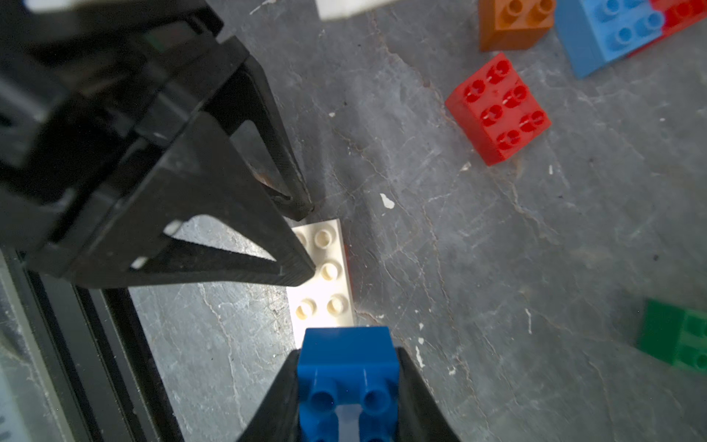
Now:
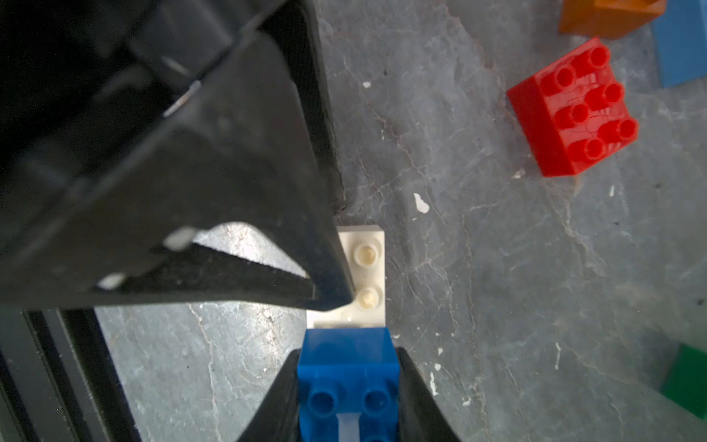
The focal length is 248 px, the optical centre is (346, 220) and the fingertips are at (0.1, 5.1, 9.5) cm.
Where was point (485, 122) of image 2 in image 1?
[431, 129]
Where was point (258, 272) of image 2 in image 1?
[238, 258]
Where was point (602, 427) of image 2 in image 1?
[585, 385]
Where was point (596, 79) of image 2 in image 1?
[506, 84]
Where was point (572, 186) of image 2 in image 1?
[514, 170]
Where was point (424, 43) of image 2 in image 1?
[372, 77]
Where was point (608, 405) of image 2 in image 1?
[586, 363]
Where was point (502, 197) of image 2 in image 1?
[455, 187]
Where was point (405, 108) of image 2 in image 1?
[364, 128]
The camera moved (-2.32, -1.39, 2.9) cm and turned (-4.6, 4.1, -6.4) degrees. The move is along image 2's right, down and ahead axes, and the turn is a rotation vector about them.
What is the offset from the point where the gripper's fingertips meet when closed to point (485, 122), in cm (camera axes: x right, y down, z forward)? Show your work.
Same point in image 1: (431, 129)
Lens distortion: small
Corrected for the turn = (431, 129) rotated by (4.6, -4.1, 6.4) degrees = (425, 117)
Parallax in x = 425 - 485 = -60 px
Pixels from centre = 425 - 346 = 79 px
Depth = (focal length · move right - pixels from centre · move ahead) / parallax = (248 · (-2.32) - 79 · 2.9) / (-60) = (-575.36 - 229.1) / (-60) = -804.46 / (-60) = 13.4 cm
Right of the camera ≈ 7.6 cm
Down from the camera ≈ -5.0 cm
Offset = (right, down, depth) - fingertips = (7.6, -5.0, 13.4) - (0.1, 5.1, 9.5) = (7.5, -10.1, 3.9) cm
Would closing now pinch that exact spot? no
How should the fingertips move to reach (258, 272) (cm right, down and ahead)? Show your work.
Same point in image 1: (238, 258)
Lens distortion: small
Corrected for the turn = (238, 258) rotated by (4.6, -4.1, 6.4) degrees = (214, 225)
Parallax in y = 225 - 272 = -47 px
Pixels from centre = 225 - 220 = 5 px
Depth = (focal length · move down - pixels from centre · move ahead) / parallax = (248 · (-1.39) - 5 · 2.9) / (-47) = (-344.72 - 14.5) / (-47) = -359.22 / (-47) = 7.6 cm
Right of the camera = (x - centre x) · depth / focal length = (258 - 346) · 7.6 / 248 = -2.7 cm
Down from the camera = (y - centre y) · depth / focal length = (272 - 220) · 7.6 / 248 = 1.6 cm
Offset = (right, down, depth) - fingertips = (-2.7, 1.6, 7.6) - (0.1, 5.1, 9.5) = (-2.8, -3.5, -1.9) cm
Would closing now pinch that exact spot? no
